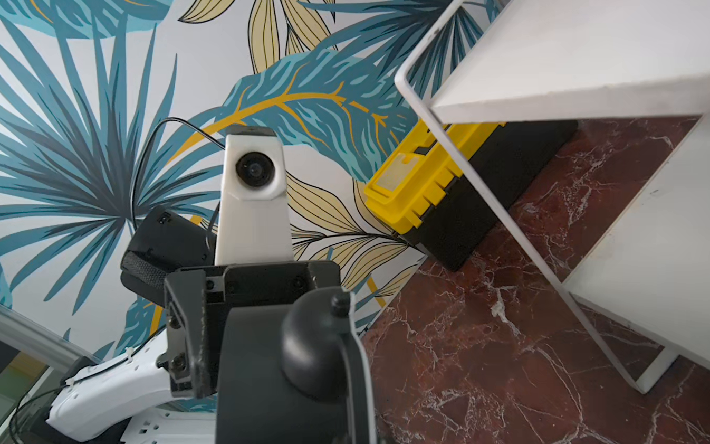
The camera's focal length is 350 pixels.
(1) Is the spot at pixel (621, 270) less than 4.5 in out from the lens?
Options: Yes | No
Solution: No
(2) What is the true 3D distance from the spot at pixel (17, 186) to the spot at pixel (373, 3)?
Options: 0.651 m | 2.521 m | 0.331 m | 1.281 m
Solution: 0.651 m
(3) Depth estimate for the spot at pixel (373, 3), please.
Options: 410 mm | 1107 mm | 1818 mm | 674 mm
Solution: 674 mm
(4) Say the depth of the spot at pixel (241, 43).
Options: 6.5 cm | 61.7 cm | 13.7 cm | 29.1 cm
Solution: 61.7 cm
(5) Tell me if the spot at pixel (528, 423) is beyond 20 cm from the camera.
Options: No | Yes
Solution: Yes
